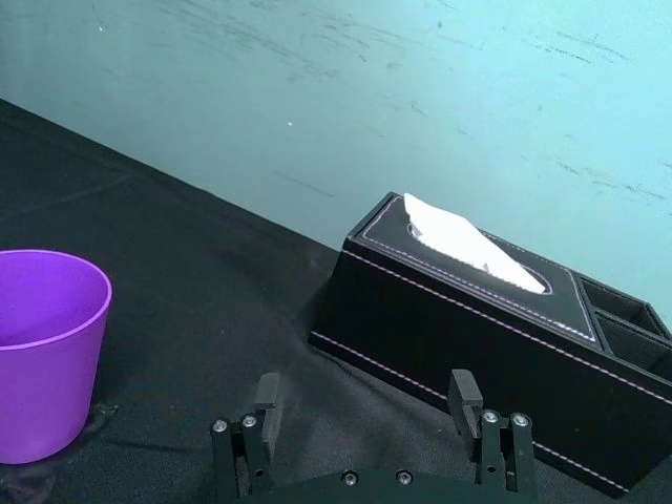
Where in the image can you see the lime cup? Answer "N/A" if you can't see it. N/A
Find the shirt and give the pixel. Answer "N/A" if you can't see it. N/A
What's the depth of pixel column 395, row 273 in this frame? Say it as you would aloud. twenty-seven centimetres
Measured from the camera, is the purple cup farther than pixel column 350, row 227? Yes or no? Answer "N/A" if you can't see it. no
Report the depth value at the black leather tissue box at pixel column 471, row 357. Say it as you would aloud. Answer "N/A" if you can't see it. twenty-seven centimetres
